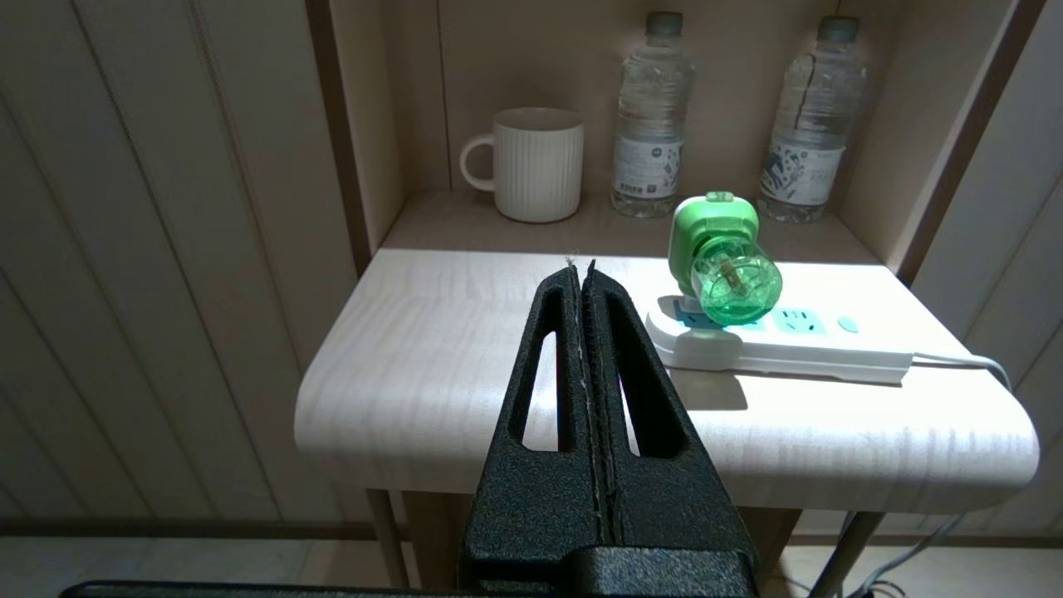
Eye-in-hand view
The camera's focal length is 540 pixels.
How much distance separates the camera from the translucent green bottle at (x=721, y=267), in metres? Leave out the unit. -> 0.30
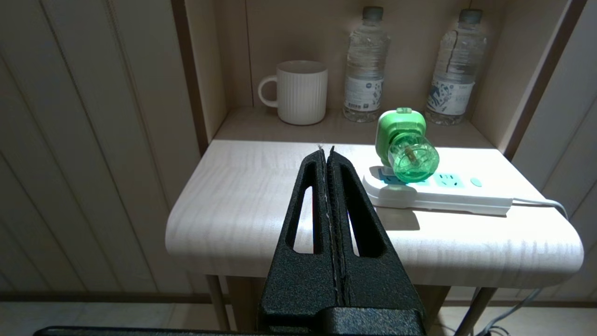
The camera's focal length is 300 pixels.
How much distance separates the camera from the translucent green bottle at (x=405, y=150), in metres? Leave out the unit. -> 0.30
